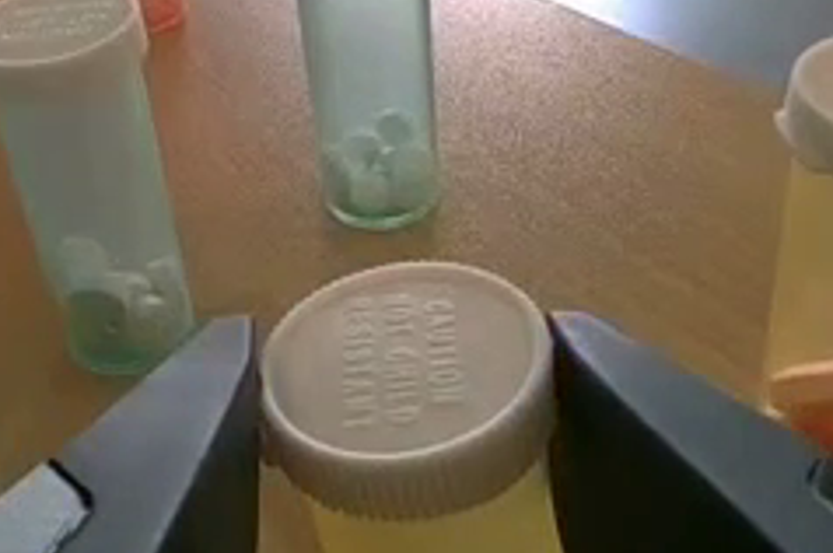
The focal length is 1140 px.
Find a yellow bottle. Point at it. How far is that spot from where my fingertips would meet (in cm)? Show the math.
Where the fingertips would meet: pixel (418, 359), depth ≈ 10.9 cm
Yellow bottle: pixel (407, 358), depth ≈ 9.6 cm
Ahead = object depth - fingertip depth = 9.6 - 10.9 = -1.3 cm
Right of the fingertips ≈ -0.2 cm
Down from the fingertips ≈ -0.2 cm
Distance = √(ahead² + right² + down²) = √((-1.3)² + (-0.2)² + (-0.2)²) = 1.3 cm
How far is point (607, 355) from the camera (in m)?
0.095
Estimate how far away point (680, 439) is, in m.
0.078
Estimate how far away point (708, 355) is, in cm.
18.2
